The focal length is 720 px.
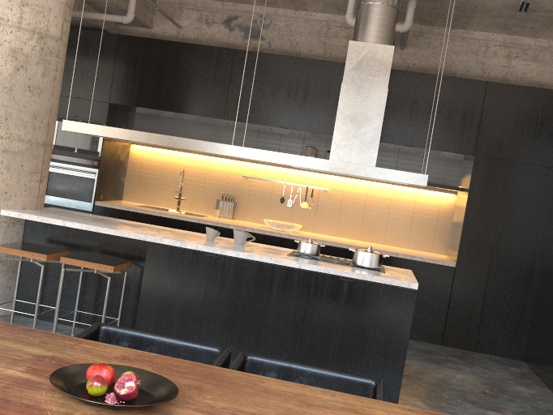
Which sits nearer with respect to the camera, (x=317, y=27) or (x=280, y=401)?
(x=280, y=401)

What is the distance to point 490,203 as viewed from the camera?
816 centimetres

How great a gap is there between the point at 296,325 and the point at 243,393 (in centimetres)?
301

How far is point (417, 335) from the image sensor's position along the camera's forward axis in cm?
831

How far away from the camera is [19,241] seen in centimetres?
603

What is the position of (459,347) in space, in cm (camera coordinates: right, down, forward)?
(206, 158, 823)

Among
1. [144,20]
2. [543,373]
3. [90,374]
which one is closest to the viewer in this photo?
[90,374]

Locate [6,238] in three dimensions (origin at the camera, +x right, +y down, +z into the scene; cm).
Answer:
(-237, 27, 621)

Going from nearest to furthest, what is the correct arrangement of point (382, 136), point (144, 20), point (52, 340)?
point (52, 340) → point (382, 136) → point (144, 20)

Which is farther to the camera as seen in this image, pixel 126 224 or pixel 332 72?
pixel 332 72

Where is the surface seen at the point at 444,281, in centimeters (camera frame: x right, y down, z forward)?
(190, 84, 824)

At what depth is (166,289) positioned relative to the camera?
19.1ft

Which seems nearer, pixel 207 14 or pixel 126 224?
pixel 126 224

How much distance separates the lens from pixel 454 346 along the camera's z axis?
8.24m

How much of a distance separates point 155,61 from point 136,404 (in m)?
6.80

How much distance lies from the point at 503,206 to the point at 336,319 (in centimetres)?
335

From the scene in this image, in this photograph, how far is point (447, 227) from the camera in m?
9.22

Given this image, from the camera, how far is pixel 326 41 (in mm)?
9389

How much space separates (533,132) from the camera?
26.5 feet

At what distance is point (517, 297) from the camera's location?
8147 millimetres

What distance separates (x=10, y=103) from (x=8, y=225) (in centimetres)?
107

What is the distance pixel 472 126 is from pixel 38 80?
4.71m

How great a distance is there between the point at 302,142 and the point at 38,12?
4181 mm
